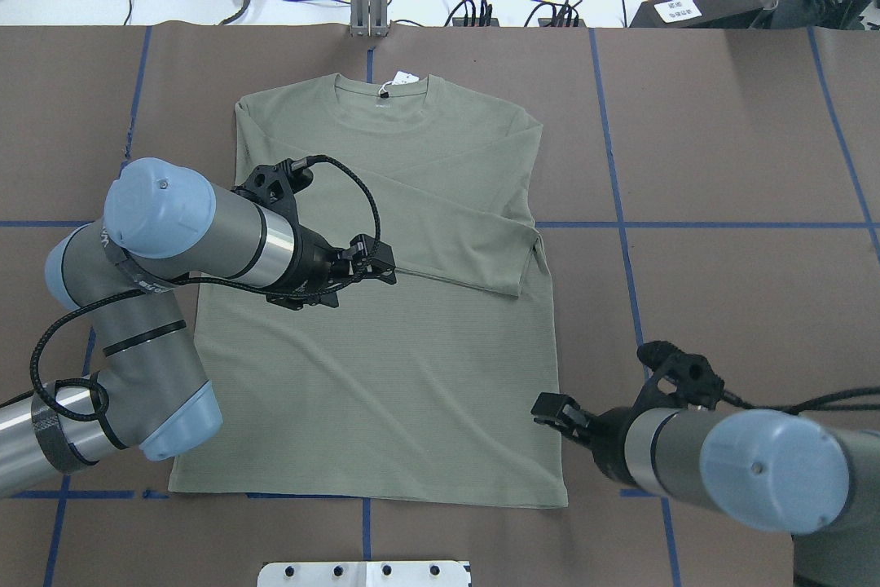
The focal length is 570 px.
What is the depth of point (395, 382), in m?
0.810
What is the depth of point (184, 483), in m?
0.750
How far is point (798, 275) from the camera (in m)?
0.873
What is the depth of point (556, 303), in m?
0.855
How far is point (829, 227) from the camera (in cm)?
90.2
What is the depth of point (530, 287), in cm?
86.2
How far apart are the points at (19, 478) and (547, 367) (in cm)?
64.1
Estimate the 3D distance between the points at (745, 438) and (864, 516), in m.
0.113
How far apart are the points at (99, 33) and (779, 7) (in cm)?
131.8
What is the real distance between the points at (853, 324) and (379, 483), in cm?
74.5
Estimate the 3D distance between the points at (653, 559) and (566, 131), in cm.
66.3
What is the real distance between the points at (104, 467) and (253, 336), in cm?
25.9
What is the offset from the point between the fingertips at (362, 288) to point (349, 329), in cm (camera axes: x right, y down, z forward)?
-2.4, 6.0, 13.4
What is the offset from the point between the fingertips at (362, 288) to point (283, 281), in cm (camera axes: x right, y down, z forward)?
-7.1, -0.5, -14.9
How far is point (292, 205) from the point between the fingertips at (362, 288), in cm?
17.1
